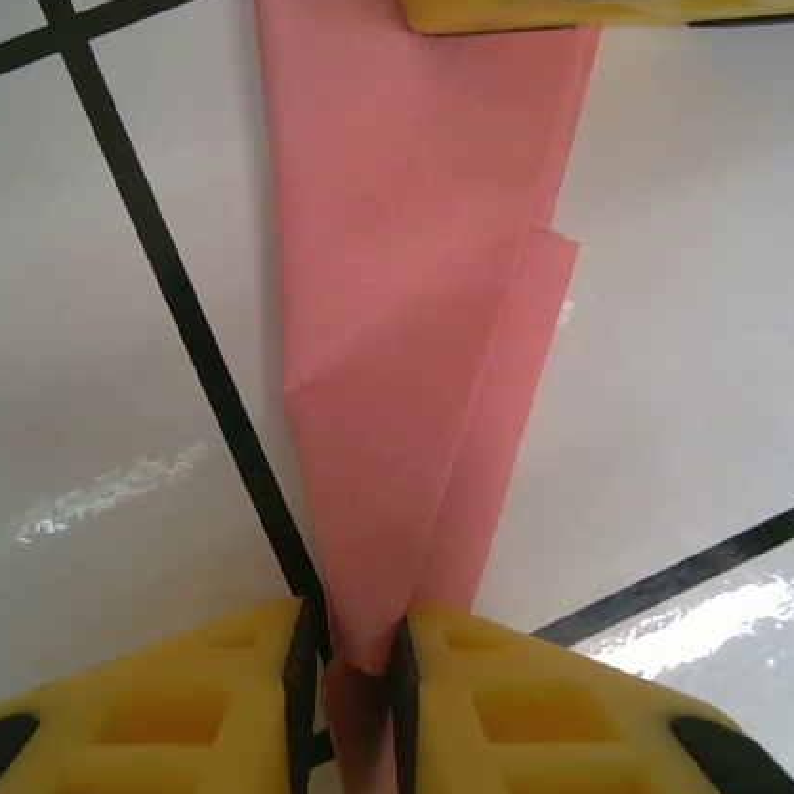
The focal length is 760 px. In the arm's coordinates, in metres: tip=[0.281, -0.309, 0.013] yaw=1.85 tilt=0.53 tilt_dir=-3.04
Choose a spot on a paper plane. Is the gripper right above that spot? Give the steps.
Paper plane: pixel (403, 336)
Spot straight below the gripper: (351, 630)
Gap right in the picture ≈ 0.006 m
Gap up in the picture ≈ 0.037 m
Picture right, in the arm's axes = (cos(yaw), sin(yaw)) = (cos(1.85), sin(1.85)) = (-0.276, 0.961)
Picture up, in the arm's axes = (-sin(yaw), cos(yaw)) = (-0.961, -0.276)
Move = gap right × picture right + gap up × picture up = 0.006 × (-0.276, 0.961) + 0.037 × (-0.961, -0.276) = (-0.037, -0.004) m
Target = tip + move = (0.281, -0.309) + (-0.037, -0.004) = (0.244, -0.313) m
Length of the move = √((-0.037)² + (-0.004)²) = 0.037 m
Lined up (within 0.02 m)? 0.037 ≥ 0.02, so no
